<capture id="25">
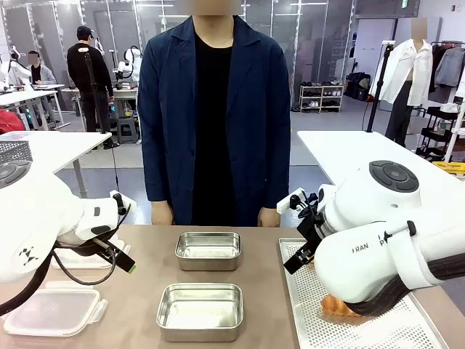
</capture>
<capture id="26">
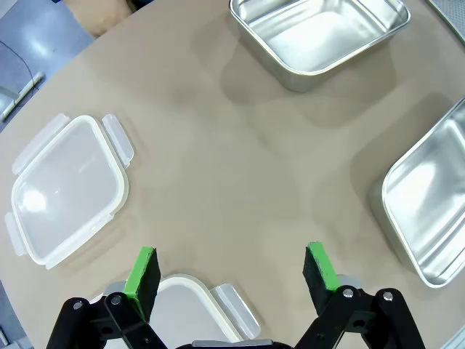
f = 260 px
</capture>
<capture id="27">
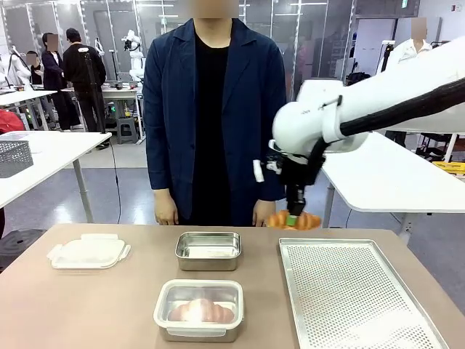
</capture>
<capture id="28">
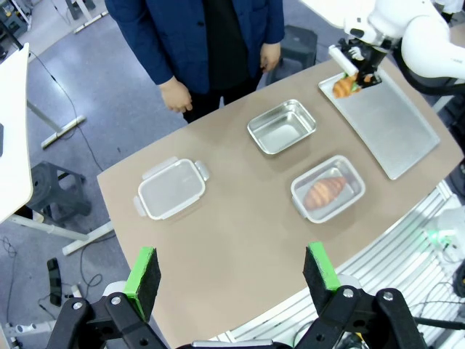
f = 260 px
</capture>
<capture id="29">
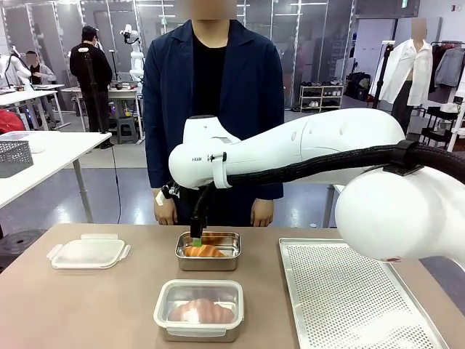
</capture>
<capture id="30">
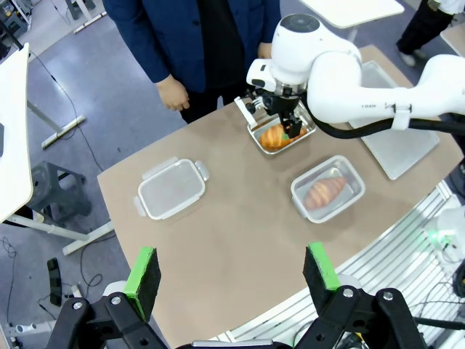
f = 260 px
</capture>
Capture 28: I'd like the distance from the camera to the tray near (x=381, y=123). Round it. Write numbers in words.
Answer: seventy-eight centimetres
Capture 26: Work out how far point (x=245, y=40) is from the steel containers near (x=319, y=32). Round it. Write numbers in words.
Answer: nine centimetres
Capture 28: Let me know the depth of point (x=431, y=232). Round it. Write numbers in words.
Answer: seventy-seven centimetres
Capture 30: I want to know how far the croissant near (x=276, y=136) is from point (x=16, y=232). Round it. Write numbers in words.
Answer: two hundred twenty-nine centimetres
